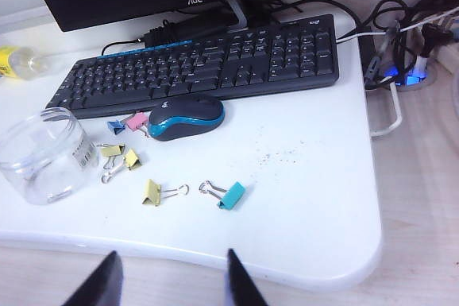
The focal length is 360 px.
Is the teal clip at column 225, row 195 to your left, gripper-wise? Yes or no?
No.

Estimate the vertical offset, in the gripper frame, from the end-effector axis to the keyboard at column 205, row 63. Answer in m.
down: 0.126

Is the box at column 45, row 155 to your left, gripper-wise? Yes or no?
Yes.

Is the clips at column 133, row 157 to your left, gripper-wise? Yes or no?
Yes.

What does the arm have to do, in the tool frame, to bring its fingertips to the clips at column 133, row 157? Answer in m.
left: 0.086, down: 0.182, forward: 0.269

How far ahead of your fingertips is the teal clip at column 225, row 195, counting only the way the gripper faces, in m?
0.180

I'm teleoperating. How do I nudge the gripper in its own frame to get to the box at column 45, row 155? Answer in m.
left: 0.171, down: 0.158, forward: 0.241

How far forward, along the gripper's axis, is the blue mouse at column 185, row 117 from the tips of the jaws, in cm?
29.6

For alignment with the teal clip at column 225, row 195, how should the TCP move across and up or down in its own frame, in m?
right: 0.020, down: 0.153

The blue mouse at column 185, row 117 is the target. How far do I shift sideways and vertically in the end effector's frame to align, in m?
left: 0.026, down: 0.142

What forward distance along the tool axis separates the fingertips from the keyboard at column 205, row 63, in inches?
16.3

